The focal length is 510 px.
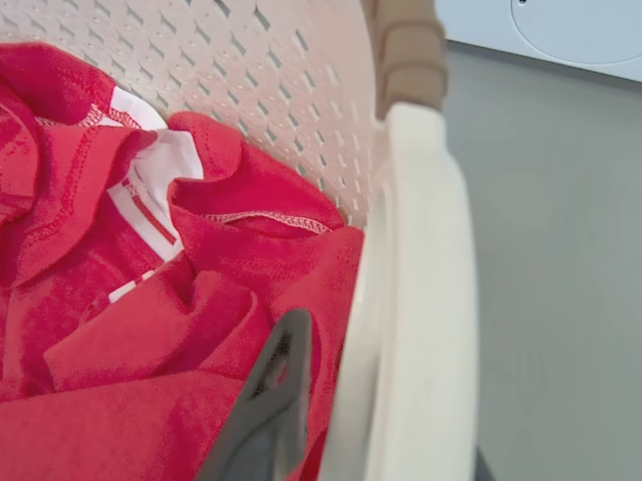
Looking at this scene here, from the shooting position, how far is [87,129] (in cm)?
17.1

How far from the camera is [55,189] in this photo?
173mm

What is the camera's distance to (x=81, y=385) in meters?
0.134

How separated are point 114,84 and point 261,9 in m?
0.076

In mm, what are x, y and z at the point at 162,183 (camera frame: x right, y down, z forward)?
(-52, -18, 170)

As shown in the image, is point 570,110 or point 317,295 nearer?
point 317,295

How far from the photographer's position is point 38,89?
0.587 feet

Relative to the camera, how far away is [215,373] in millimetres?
128

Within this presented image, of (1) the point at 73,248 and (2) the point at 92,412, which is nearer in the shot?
(2) the point at 92,412

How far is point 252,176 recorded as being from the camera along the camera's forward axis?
0.525ft

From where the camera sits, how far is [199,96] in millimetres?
166

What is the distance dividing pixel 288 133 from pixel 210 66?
2.9 centimetres

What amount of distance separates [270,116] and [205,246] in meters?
0.043

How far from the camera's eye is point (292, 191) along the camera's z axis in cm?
15.9

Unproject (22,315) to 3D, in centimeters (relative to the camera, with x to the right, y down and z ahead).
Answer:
(-9.7, 2.5, 16.6)

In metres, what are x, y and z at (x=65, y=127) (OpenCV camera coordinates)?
(-0.085, -0.037, 0.174)

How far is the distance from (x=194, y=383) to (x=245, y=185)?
0.209 ft

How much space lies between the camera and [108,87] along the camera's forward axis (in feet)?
0.578

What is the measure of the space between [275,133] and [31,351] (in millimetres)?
103

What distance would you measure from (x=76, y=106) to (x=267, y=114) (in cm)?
7.3
